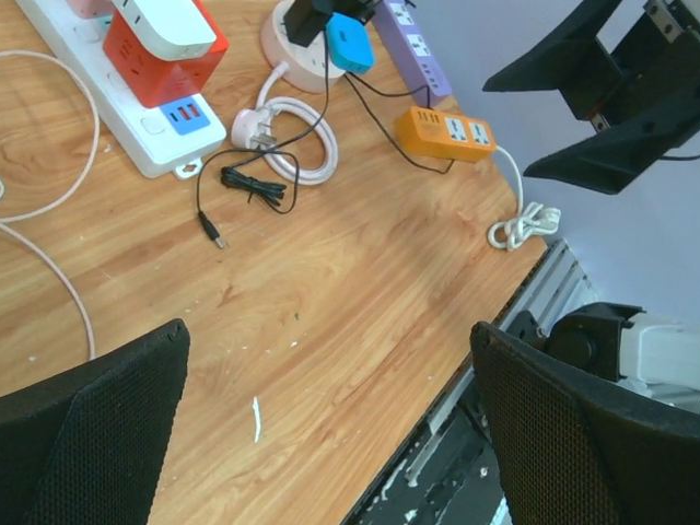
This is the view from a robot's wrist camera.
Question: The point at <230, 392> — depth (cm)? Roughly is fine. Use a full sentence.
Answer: The distance from the camera to the point at <230, 392> is 36 cm.

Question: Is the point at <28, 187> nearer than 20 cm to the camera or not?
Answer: No.

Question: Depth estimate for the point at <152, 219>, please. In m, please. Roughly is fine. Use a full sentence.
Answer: The point at <152, 219> is at a depth of 0.37 m.

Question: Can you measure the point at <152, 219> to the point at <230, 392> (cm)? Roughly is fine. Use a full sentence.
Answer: distance from the point at <152, 219> to the point at <230, 392> is roughly 15 cm

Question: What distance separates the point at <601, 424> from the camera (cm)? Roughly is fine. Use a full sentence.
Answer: The camera sees the point at <601, 424> at a depth of 8 cm.

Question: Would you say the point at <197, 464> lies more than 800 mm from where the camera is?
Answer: No.

